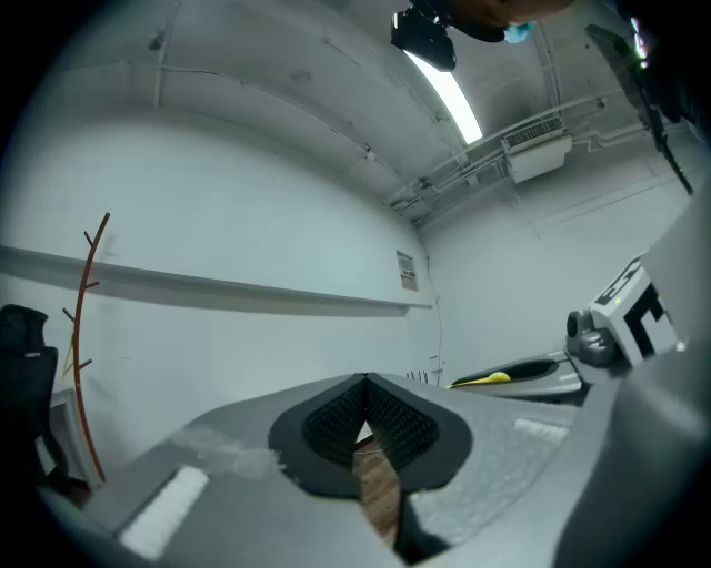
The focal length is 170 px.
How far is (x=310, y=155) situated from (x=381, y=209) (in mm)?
1160

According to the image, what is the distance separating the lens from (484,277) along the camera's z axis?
2026 mm

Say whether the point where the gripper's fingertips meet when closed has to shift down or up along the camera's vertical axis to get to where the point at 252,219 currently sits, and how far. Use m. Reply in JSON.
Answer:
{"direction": "up", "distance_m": 0.520}

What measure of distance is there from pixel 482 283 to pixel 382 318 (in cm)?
153.7

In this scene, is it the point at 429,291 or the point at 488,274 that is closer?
the point at 488,274

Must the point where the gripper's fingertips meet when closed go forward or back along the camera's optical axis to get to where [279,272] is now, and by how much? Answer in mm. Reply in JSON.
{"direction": "forward", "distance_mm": 958}

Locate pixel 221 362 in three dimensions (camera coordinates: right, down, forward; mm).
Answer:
(-825, 468, 800)

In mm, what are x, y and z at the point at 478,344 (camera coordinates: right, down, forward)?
(1662, 820, 1957)

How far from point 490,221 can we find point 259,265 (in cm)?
290.3

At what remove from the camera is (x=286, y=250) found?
44.96 inches

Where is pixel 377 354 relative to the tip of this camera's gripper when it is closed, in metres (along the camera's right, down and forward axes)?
(0.193, 0.667, 1.551)

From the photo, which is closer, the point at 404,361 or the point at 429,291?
the point at 404,361

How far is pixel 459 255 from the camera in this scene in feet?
7.652

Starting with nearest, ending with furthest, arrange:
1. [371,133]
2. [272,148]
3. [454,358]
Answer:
[272,148] → [371,133] → [454,358]

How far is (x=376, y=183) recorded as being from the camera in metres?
2.089

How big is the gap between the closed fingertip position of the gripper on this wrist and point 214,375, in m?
1.176

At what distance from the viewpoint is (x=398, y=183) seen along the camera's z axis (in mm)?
2103

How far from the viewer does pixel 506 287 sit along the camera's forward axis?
180.1 centimetres

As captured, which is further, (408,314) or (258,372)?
(408,314)

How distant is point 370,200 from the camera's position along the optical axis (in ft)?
6.956

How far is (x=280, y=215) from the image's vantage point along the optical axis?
3.857 ft

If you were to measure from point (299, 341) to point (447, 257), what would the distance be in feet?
7.951

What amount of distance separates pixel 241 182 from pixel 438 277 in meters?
2.749

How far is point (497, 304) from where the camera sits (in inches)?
73.27

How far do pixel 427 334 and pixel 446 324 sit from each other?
0.371 m

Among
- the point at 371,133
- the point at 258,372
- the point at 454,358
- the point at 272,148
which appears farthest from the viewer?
the point at 454,358

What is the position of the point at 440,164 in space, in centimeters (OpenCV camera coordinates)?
(106.5, -156.0, 176.0)
